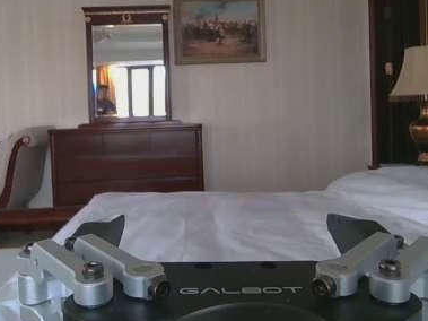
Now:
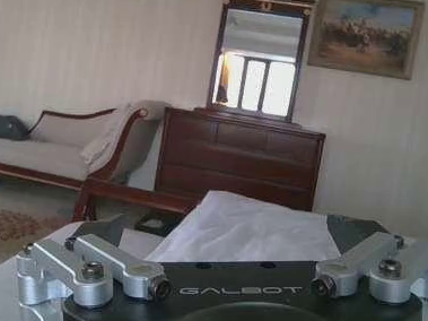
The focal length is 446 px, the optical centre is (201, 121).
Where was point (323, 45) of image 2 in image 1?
[185, 45]
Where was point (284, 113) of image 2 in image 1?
[163, 113]
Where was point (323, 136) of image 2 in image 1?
[200, 126]
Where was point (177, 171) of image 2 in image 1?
[73, 188]
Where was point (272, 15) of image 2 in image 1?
[133, 25]
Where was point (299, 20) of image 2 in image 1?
[160, 26]
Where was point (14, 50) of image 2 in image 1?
out of view
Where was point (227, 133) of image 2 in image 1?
[113, 142]
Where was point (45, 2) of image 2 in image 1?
out of view
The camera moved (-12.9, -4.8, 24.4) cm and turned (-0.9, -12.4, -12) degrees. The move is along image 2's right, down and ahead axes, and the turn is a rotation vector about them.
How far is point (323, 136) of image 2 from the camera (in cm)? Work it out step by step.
Same point in image 1: (200, 126)
Lens distortion: small
With the camera's turn undone = (200, 126) rotated by (0.9, 12.4, 12) degrees = (297, 129)
Parallax in x = 297 - 323 = -26 px
Pixels from centre = 297 - 201 = 96 px
Depth = (focal length * move right - pixels from centre * move ahead) / parallax = (446 * (-12.9) - 96 * 24.4) / (-26) = (-5753.4 - 2342.4) / (-26) = -8095.8 / (-26) = 311.4 cm
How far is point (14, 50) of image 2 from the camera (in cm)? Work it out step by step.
Same point in image 1: out of view, so can't triangulate
Depth: about 392.9 cm
